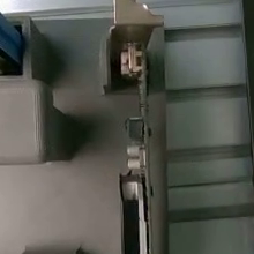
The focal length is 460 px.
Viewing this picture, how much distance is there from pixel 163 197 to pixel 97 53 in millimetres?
103

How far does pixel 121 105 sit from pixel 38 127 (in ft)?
0.475

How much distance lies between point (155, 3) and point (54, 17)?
2.63 inches

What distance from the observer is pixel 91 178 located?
0.296 m

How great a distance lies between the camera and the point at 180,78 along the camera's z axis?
0.304 metres

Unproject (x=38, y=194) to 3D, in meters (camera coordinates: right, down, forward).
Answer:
(-0.057, 0.044, 0.295)

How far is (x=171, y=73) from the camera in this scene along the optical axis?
0.305 meters

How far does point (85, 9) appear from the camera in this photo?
30.7 cm

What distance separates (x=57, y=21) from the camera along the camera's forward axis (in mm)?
301

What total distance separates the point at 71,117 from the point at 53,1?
3.05 inches

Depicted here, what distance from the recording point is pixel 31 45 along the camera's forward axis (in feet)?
0.858

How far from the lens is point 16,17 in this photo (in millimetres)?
262

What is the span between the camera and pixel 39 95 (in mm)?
157

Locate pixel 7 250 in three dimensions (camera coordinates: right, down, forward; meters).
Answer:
(-0.078, 0.081, 0.293)

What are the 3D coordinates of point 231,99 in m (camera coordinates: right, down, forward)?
(0.069, -0.018, 0.302)

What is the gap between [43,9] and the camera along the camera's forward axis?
1.009 feet

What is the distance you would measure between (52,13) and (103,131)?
85 millimetres

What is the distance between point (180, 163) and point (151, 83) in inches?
2.19
